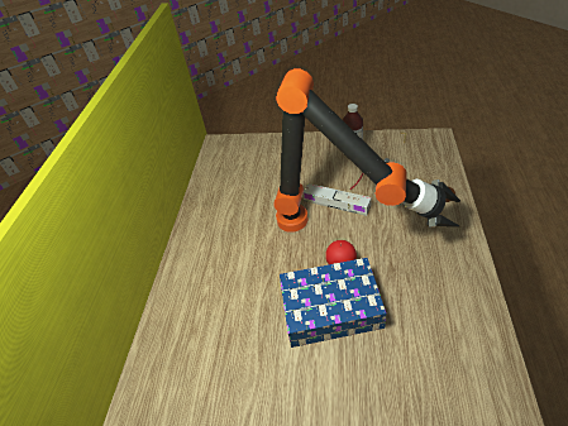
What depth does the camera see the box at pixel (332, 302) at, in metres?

~0.991 m

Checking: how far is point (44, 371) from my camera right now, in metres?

~0.775 m

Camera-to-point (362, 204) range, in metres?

~1.233 m

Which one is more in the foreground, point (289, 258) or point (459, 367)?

point (459, 367)

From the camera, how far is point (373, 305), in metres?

~0.972 m

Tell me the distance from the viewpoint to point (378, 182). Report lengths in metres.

~0.963 m

